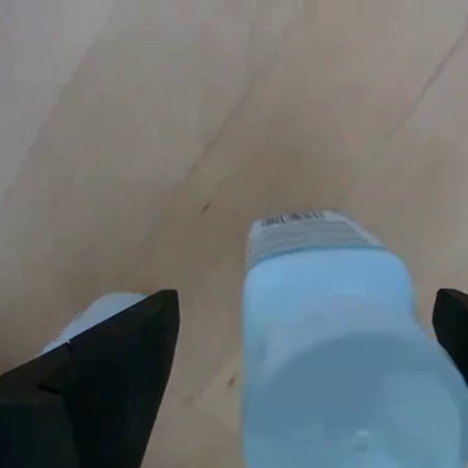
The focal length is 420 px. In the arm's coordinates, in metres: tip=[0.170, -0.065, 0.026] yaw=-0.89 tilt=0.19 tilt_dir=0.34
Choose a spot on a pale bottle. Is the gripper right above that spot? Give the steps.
Pale bottle: at (345, 351)
Going straight down, the gripper lands at: (304, 311)
Error right in the picture ≈ 0.000 m
Error up in the picture ≈ 0.010 m, after correcting for the viewing angle (in raw pixels, the point is below the landing spot)
Picture right, in the arm's axes = (cos(yaw), sin(yaw)) = (cos(-0.89), sin(-0.89)) = (0.629, -0.777)
Picture up, in the arm's axes = (-sin(yaw), cos(yaw)) = (0.777, 0.629)
Move = error right × picture right + error up × picture up = 0.000 × (0.629, -0.777) + 0.010 × (0.777, 0.629) = (0.008, 0.006) m
New position = tip + move = (0.170, -0.065) + (0.008, 0.006) = (0.178, -0.059) m
Length of the move = √(0.008² + 0.006²) = 0.010 m
Lined up (within 0.02 m)? 0.010 < 0.02, so yes
